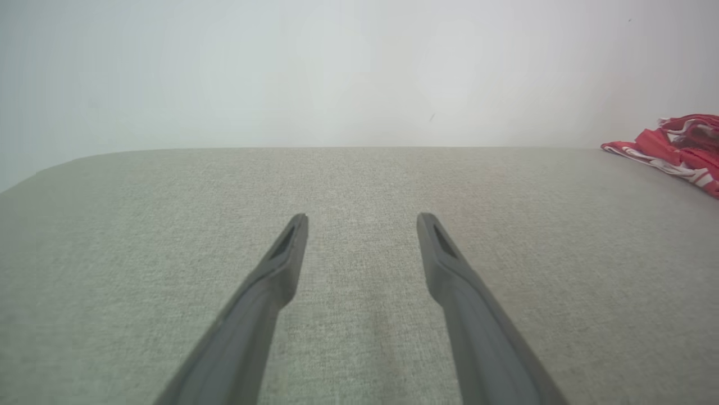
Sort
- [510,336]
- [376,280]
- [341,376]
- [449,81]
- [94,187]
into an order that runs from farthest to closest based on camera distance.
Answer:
[449,81]
[94,187]
[376,280]
[341,376]
[510,336]

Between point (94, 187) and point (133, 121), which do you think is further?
point (133, 121)

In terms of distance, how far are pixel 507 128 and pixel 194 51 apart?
616mm

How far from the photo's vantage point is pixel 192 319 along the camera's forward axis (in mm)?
152

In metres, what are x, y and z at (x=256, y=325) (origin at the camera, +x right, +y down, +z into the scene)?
(-0.026, 0.028, 0.066)

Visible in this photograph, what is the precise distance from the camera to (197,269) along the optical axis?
7.06 inches

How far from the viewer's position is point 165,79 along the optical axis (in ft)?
1.44

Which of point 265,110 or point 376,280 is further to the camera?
point 265,110

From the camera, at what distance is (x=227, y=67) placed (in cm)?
44.6

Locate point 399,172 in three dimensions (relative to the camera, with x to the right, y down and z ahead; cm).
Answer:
(4.3, -4.6, 30.5)

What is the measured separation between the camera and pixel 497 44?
0.49 m

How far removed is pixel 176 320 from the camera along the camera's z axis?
150mm

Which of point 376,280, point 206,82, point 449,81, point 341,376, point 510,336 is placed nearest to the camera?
point 510,336

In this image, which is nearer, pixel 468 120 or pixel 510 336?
pixel 510 336

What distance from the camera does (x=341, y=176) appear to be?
0.951ft

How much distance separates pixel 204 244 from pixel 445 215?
19.4cm

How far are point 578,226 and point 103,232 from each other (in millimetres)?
401

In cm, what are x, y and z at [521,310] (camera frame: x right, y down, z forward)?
(10.0, 6.0, 16.8)

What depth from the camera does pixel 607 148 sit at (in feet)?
1.51

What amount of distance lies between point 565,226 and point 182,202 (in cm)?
34.2

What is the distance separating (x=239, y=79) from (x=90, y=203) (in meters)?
0.32

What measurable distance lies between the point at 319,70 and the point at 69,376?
0.49 m

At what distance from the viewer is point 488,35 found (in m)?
0.48
